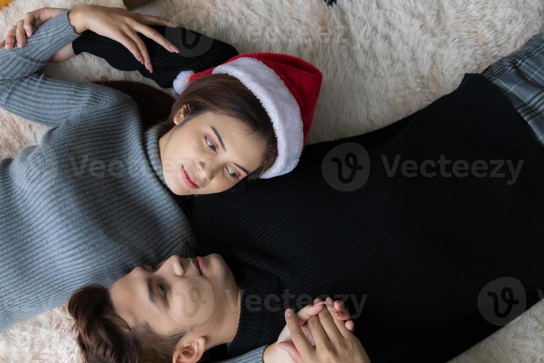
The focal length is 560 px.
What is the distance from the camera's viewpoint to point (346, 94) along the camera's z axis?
4.53 ft

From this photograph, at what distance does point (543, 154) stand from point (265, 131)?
55cm

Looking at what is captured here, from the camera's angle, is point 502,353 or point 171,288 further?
point 502,353

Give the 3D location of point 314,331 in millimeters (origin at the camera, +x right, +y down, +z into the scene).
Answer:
(76, 278, 1046)

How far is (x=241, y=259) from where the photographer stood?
1166 mm

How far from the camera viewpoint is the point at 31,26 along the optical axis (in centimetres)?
124

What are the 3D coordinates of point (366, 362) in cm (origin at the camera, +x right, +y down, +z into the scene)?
(17, 33, 104)

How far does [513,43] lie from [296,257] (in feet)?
2.51

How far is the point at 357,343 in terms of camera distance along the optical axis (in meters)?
1.04

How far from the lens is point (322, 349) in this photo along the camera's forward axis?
103 centimetres

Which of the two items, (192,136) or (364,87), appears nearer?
(192,136)

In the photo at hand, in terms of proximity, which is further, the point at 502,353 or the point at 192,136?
the point at 502,353

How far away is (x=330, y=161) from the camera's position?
1233 millimetres

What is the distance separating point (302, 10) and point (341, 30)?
105mm

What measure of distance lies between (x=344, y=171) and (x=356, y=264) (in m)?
0.20

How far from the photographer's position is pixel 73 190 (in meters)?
1.10

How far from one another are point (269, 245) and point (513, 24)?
81 centimetres

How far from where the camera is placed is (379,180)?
114 centimetres

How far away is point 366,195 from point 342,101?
0.33 m

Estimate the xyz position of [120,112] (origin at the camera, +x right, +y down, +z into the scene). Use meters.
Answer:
(-0.33, -0.15, 1.21)

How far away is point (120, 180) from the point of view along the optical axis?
1.16 metres
